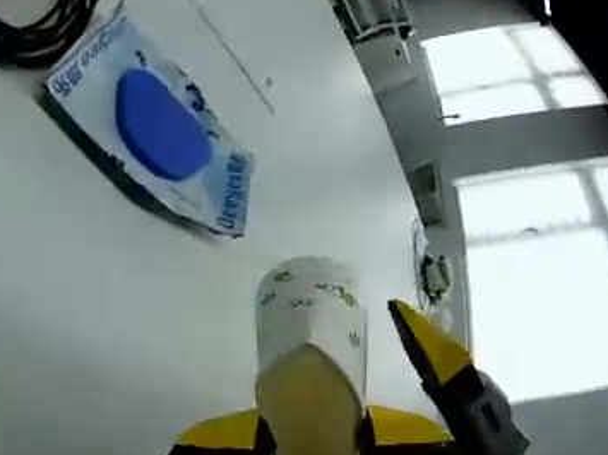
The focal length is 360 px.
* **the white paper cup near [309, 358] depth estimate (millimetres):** 95
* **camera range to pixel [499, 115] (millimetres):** 2946
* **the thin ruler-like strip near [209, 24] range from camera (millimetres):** 362
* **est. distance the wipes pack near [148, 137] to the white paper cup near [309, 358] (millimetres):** 223
